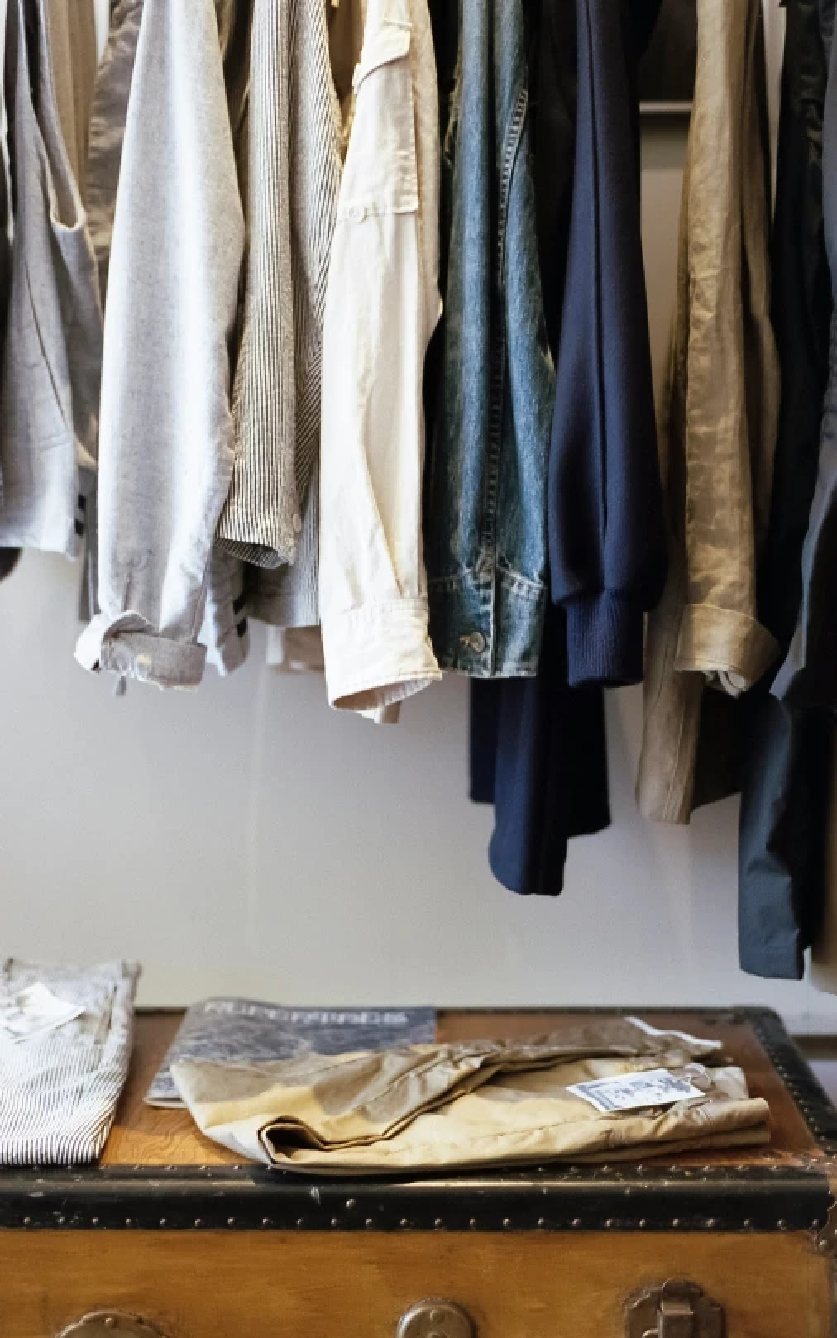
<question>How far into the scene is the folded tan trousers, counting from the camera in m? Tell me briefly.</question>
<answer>It's roughly 1.62 metres from the lens.</answer>
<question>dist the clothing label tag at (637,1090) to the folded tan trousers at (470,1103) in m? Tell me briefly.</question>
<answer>About 0.16 metres.</answer>
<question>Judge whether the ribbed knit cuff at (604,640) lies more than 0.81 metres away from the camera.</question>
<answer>Yes.</answer>
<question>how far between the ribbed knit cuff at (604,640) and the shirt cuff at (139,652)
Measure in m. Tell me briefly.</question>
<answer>Roughly 0.39 metres.</answer>
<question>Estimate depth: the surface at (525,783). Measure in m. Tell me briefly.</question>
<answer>That's 1.57 metres.</answer>
